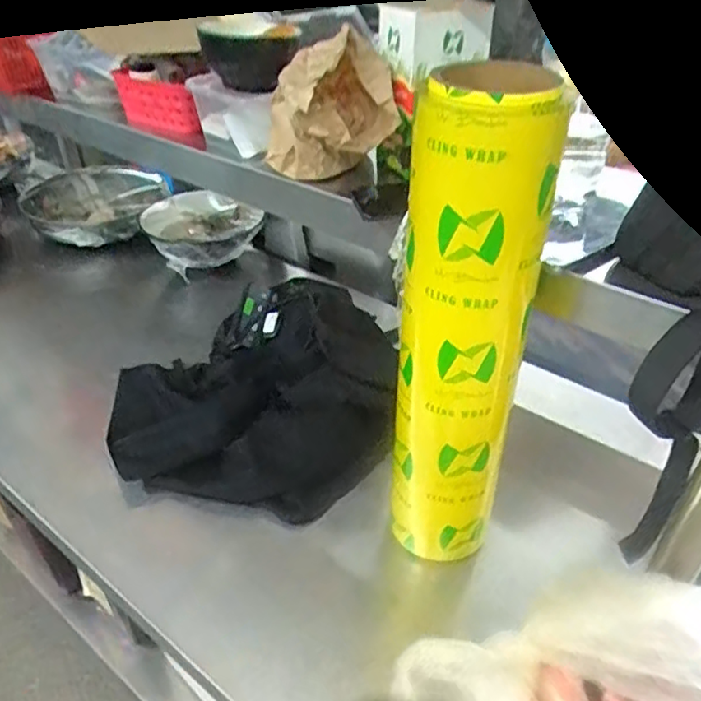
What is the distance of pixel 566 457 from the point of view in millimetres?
836

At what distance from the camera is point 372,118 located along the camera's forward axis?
653mm

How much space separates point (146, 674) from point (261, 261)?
868 millimetres

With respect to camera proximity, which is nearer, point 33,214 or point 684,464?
point 684,464

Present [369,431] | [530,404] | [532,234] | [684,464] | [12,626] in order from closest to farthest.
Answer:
1. [532,234]
2. [684,464]
3. [369,431]
4. [530,404]
5. [12,626]

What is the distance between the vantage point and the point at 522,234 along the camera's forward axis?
439mm

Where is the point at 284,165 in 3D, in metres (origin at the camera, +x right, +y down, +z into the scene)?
(-0.069, -0.192, 0.655)

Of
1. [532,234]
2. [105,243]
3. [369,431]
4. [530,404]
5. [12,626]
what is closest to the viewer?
[532,234]

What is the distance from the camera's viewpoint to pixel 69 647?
52.90 inches

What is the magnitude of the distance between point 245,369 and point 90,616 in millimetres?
803

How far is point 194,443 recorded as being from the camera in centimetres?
72.1

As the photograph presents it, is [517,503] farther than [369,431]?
Yes

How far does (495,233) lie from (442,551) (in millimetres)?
351

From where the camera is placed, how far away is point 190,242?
1.024m

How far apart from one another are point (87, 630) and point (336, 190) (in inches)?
43.43

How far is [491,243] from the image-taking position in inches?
17.07

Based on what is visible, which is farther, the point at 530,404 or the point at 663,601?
the point at 530,404

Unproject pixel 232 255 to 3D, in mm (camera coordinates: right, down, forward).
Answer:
(-208, -167, 1108)

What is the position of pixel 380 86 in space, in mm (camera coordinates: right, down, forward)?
(29, -256, 611)

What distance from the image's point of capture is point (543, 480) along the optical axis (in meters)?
0.842

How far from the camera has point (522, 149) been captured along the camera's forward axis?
1.304 feet

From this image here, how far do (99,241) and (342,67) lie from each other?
696 mm

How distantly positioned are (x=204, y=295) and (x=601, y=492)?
0.759m
